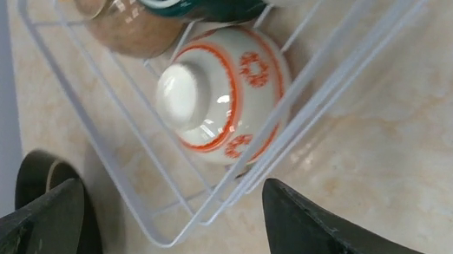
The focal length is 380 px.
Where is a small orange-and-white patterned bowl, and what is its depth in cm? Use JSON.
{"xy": [225, 81], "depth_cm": 25.7}
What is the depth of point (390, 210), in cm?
25.3
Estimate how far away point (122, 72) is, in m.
0.449
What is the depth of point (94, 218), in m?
0.507
